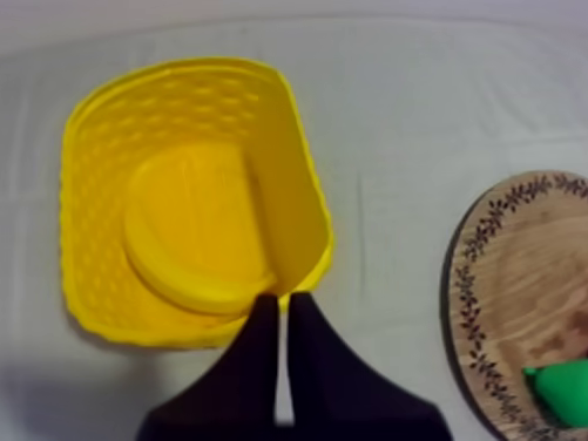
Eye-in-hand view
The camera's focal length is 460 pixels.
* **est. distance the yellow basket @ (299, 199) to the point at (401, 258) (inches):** 5.3
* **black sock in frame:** False
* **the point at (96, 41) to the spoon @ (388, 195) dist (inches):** Not in this picture
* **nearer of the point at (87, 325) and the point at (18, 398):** point at (87, 325)
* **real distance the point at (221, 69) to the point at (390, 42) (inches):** 11.0
